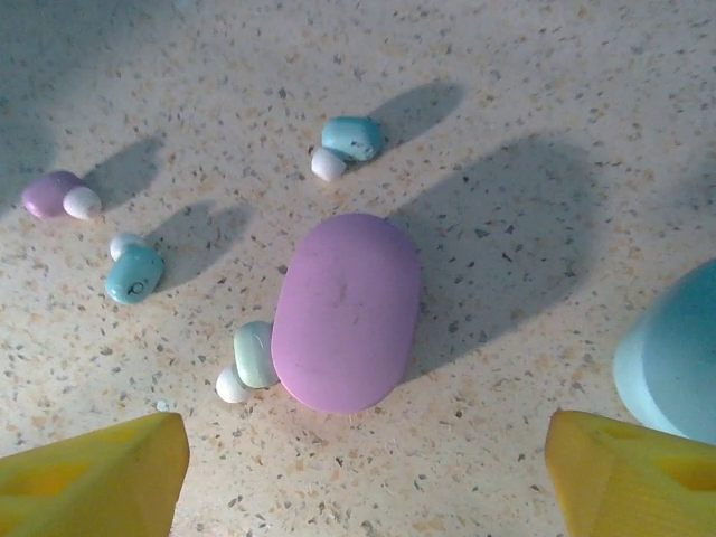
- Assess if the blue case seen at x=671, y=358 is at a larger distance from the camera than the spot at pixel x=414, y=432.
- No
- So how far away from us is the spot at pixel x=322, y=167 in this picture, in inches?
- I'd estimate 6.2 in.
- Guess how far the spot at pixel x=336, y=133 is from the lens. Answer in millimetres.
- Looks like 154 mm.
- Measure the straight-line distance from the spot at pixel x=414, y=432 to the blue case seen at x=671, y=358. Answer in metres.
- I'd say 0.074 m.
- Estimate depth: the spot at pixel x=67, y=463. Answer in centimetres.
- Depth: 7.1 cm.
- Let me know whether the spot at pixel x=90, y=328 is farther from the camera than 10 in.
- No
